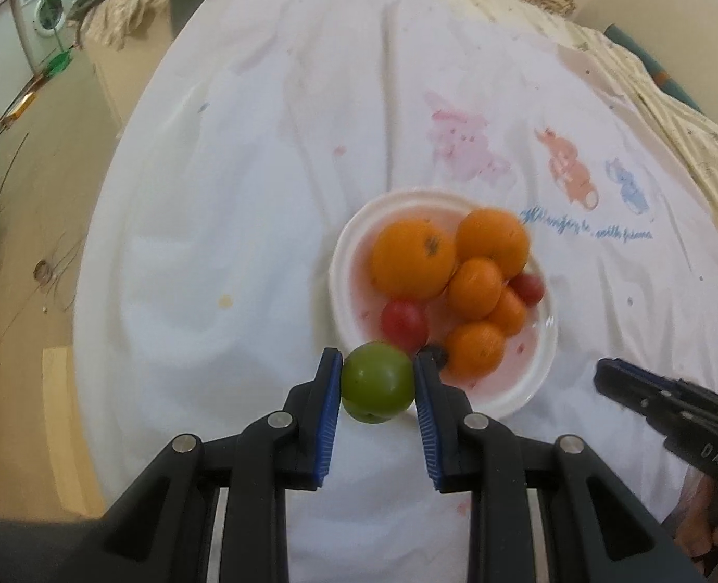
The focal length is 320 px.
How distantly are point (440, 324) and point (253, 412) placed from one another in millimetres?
143

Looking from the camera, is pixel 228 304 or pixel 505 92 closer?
pixel 228 304

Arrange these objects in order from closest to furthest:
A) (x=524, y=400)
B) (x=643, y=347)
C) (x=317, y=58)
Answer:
(x=524, y=400)
(x=643, y=347)
(x=317, y=58)

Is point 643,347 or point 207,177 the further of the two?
point 643,347

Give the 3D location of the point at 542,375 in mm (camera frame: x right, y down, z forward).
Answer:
(144, 68, 218)

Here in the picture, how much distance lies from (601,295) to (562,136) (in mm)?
269

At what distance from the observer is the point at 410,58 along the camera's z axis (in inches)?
14.28

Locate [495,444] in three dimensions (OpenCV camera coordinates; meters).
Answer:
(0.032, 0.037, 0.066)

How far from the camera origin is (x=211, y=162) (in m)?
0.222

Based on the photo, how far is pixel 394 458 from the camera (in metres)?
0.191

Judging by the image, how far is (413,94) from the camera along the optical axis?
0.339 m

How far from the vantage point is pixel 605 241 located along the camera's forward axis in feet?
1.024

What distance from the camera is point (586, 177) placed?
1.156 ft

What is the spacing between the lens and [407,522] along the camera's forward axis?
17.1 centimetres

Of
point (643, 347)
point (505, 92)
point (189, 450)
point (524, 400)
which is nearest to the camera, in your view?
point (189, 450)

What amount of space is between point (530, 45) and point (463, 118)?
1.700ft

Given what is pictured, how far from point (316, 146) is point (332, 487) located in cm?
27.6

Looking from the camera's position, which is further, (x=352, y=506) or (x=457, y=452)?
(x=352, y=506)

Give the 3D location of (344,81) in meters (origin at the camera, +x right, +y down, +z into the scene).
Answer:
(-0.020, -0.244, 0.318)

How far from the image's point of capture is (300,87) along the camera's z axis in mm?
298

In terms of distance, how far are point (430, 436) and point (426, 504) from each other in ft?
0.482

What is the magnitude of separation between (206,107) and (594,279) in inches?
17.01

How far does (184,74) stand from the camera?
0.238 metres
